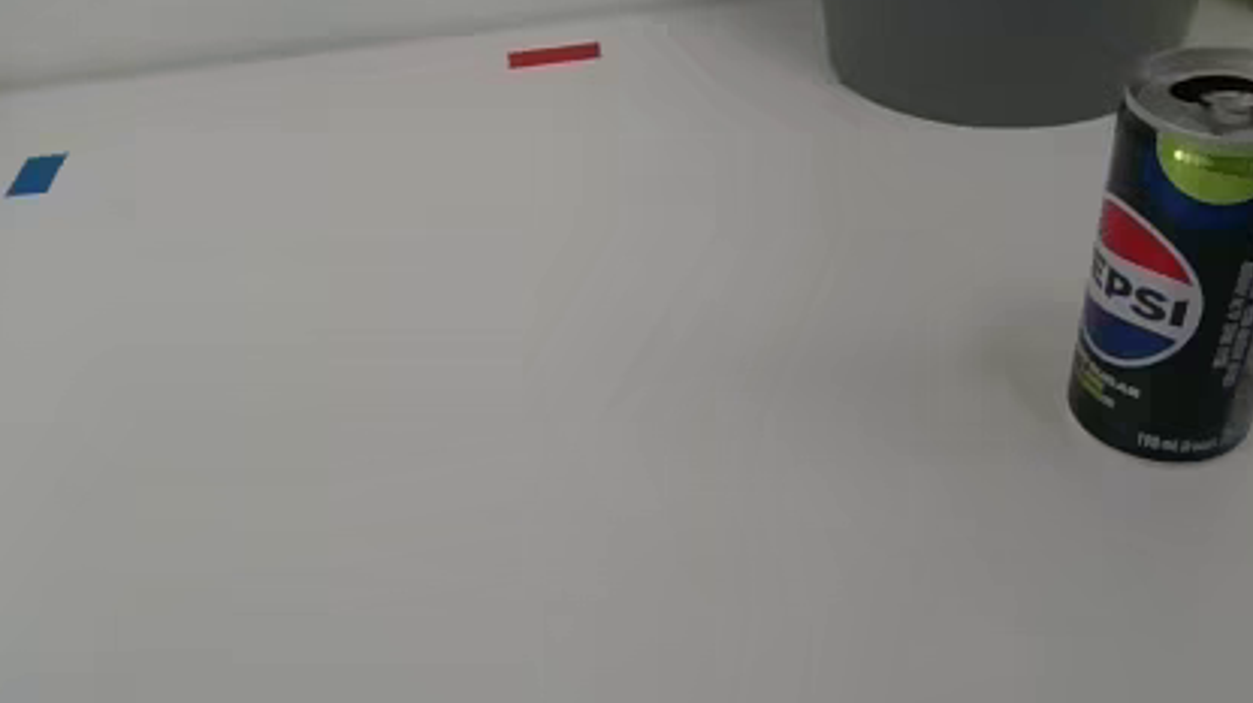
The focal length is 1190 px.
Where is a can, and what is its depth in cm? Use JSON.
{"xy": [1212, 197], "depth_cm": 28.2}
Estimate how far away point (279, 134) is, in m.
0.549
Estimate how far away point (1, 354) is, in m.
0.425
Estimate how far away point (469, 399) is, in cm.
38.5
